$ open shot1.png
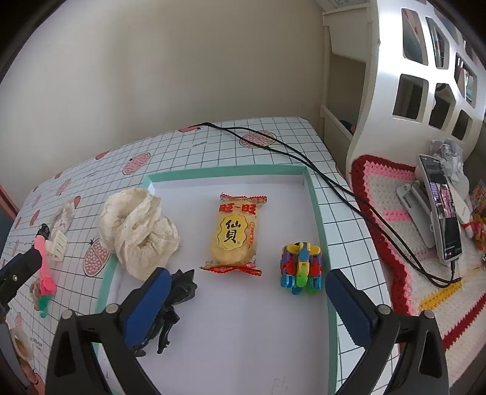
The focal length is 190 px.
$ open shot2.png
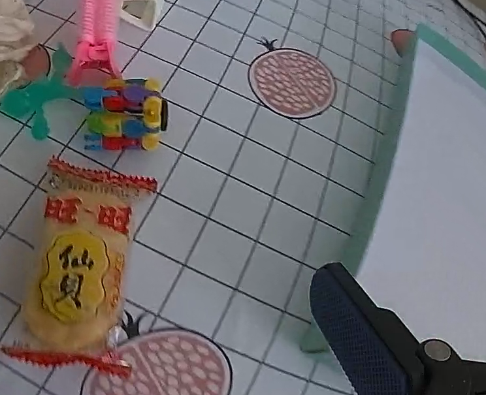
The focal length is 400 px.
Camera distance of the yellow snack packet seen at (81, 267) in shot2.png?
That's 16.0 cm.
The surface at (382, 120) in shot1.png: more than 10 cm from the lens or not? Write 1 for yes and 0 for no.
1
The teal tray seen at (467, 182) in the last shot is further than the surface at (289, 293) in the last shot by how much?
About 7.4 cm further away.
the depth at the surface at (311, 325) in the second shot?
The camera is 20.7 cm from the surface at (311, 325) in the second shot.
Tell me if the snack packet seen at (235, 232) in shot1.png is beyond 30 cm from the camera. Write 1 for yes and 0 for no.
0
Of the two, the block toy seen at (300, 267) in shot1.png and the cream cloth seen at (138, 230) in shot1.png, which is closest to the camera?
Closer: the block toy
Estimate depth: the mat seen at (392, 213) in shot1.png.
Estimated at 21.7 cm.
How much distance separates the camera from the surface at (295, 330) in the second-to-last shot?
About 14.1 cm.
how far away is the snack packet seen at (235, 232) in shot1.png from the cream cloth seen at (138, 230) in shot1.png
9.8 cm
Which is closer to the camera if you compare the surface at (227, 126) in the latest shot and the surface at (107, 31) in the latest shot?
The surface at (107, 31) in the latest shot is closer to the camera.
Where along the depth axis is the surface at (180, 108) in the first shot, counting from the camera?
About 43.6 cm from the camera.
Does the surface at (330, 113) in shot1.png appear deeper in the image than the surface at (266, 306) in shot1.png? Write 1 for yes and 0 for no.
1
